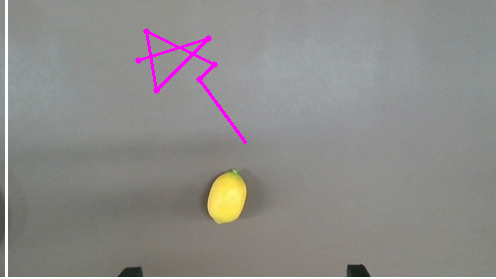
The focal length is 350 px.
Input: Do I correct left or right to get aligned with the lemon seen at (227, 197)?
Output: Left.
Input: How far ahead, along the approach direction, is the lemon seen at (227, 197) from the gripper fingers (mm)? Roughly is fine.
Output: 383 mm.
